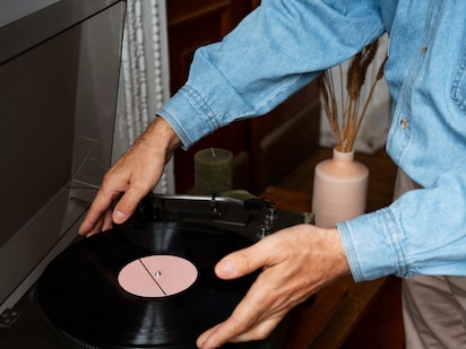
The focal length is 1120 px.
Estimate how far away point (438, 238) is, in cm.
141.9
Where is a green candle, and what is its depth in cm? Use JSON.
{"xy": [213, 172], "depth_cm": 199.0}
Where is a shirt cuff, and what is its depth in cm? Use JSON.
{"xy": [373, 245], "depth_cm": 143.2}
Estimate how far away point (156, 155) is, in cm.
167.4
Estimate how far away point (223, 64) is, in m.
1.72
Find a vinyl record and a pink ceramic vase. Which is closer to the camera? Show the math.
Vinyl record: at (137, 300), depth ≈ 153.5 cm
Pink ceramic vase: at (338, 189), depth ≈ 209.2 cm
Depths: 153.5 < 209.2
Answer: vinyl record
